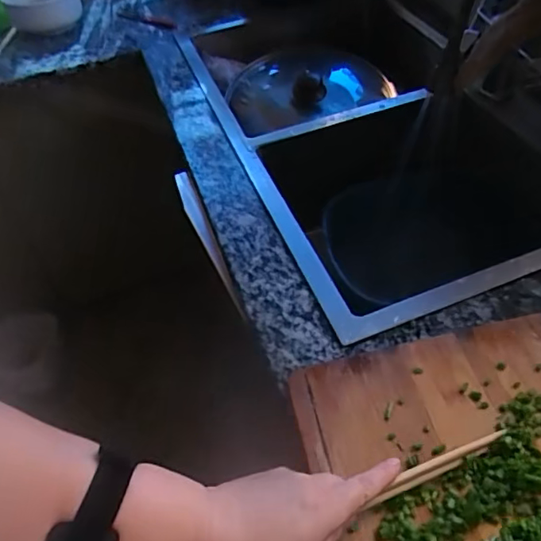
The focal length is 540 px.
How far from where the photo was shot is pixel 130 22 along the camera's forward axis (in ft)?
3.635

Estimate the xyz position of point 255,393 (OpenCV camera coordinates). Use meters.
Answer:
(-0.036, 0.307, 1.389)

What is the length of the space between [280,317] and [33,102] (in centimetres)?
83.7

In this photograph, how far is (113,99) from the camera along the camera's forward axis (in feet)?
3.560

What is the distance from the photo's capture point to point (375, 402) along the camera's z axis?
0.475 m

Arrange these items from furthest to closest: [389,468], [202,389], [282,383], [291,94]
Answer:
[202,389] > [291,94] > [282,383] > [389,468]

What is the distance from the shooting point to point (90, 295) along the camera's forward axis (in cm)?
141.6

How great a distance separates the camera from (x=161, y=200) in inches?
50.23

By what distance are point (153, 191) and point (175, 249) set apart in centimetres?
16.6

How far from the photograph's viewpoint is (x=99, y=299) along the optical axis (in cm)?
141.7

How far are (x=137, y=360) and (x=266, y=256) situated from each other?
2.974ft

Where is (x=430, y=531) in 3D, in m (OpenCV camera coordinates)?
(0.116, 0.188, 0.399)

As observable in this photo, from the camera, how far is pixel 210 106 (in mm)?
880

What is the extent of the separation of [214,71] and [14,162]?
1.757ft

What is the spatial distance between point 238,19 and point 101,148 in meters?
0.409

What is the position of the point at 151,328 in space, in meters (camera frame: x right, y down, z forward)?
(-0.307, 0.147, 1.435)

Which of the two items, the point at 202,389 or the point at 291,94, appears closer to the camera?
the point at 291,94

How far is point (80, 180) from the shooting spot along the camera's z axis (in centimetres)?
124.6

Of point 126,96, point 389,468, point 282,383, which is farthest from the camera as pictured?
point 126,96

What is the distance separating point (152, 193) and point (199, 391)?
0.520 meters

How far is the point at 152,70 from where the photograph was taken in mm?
994

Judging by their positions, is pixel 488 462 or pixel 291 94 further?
pixel 291 94

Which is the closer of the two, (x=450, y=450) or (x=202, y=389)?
(x=450, y=450)
